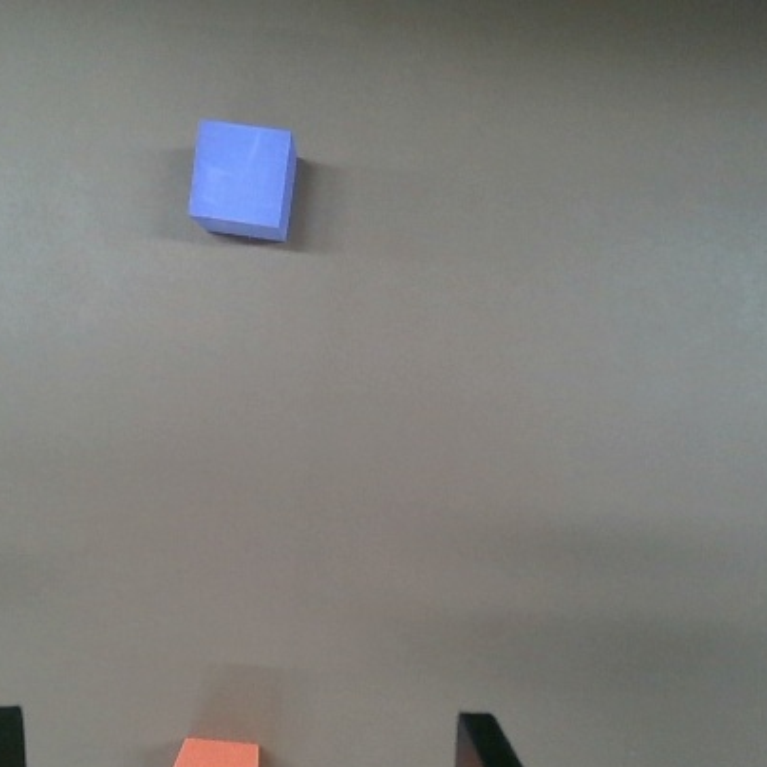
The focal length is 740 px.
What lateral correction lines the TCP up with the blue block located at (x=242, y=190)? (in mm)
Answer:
20 left
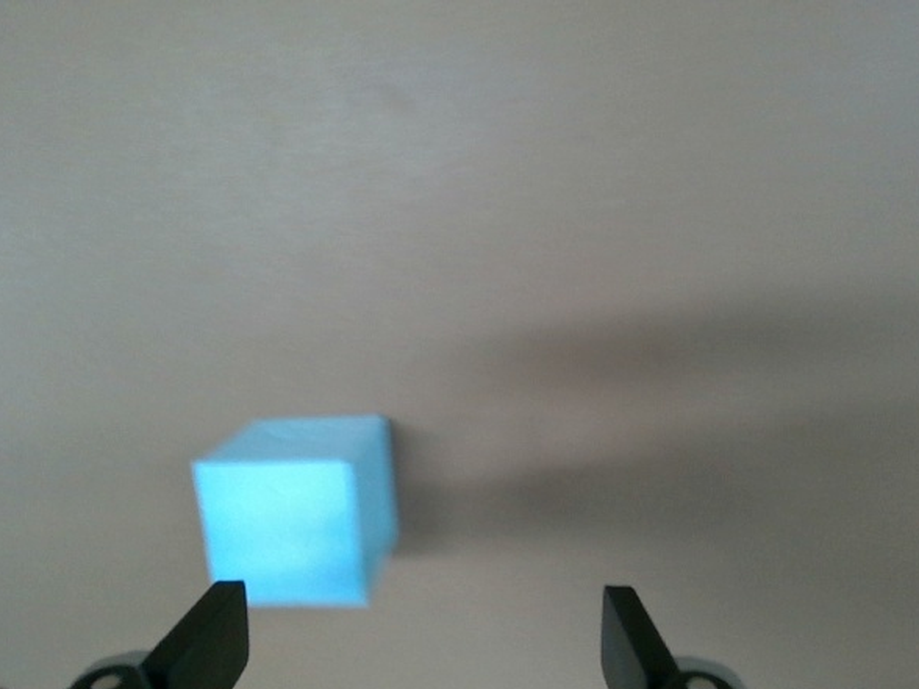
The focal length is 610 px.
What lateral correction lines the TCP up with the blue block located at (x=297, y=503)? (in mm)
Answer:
48 left
